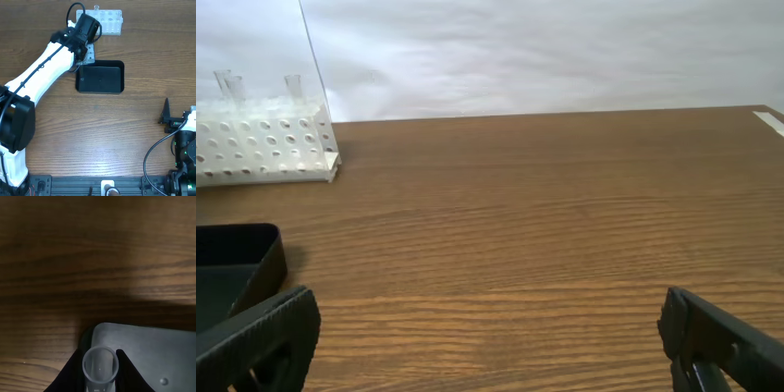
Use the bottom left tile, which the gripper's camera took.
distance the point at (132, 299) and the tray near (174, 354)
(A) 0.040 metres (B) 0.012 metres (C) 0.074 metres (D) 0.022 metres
(C)
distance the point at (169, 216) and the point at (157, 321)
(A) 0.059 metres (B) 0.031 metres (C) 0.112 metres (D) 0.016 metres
(C)
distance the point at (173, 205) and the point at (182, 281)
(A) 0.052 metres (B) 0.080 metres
(B)
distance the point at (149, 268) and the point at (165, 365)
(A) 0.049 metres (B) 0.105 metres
(B)
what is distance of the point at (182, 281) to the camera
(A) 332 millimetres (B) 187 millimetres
(B)
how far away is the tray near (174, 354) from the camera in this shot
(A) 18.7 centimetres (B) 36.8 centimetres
(A)
